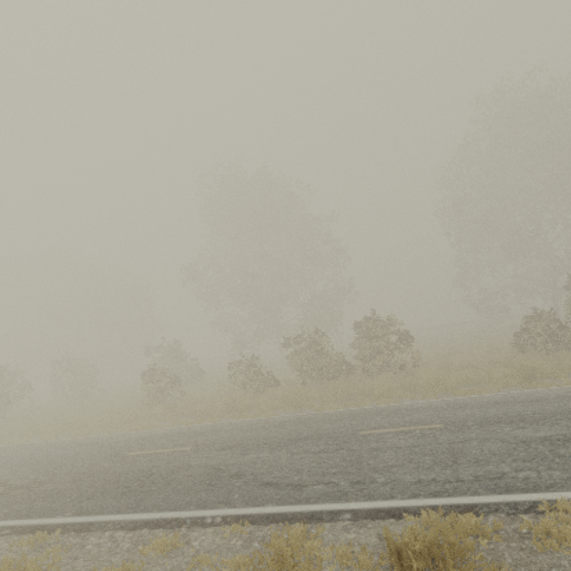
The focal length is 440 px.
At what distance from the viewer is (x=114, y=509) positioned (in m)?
7.27

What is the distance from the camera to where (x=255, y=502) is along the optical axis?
682 centimetres

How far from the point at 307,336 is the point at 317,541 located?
1381 cm

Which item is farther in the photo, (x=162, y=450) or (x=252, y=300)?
(x=252, y=300)

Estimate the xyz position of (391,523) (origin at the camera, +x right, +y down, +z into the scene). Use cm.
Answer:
(139, 317, 587)

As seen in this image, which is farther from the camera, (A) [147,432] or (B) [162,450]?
(A) [147,432]

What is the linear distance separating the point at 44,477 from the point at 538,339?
18.6m

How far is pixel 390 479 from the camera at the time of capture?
7.03 m

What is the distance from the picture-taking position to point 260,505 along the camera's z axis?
670cm

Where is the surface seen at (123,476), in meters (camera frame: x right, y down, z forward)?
(-3.44, 4.06, 8.96)

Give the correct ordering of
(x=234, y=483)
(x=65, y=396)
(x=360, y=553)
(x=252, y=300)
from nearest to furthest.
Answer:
(x=360, y=553) → (x=234, y=483) → (x=65, y=396) → (x=252, y=300)

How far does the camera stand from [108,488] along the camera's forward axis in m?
8.32

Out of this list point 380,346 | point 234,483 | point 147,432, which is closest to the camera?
point 234,483

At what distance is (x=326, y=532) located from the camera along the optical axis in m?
5.84

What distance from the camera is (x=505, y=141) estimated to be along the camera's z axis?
32603 mm

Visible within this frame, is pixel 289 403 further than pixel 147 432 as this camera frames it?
Yes

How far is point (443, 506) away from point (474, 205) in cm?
3143

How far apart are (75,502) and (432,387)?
11517 millimetres

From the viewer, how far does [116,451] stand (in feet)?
37.1

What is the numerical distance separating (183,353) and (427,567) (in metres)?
24.0

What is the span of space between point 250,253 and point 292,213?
5.16 metres
